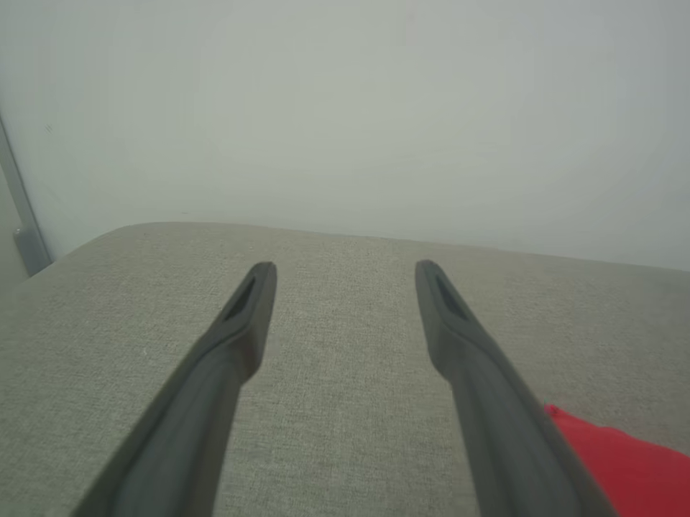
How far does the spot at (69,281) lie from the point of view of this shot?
370 mm
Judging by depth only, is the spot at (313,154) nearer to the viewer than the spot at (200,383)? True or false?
false
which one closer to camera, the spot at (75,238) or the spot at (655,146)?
the spot at (655,146)
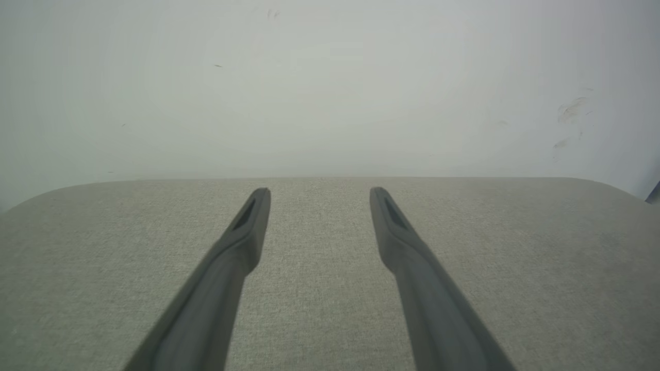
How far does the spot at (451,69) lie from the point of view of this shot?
536 mm
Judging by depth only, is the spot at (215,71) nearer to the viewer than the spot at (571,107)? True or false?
true
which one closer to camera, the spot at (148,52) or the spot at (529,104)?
the spot at (148,52)
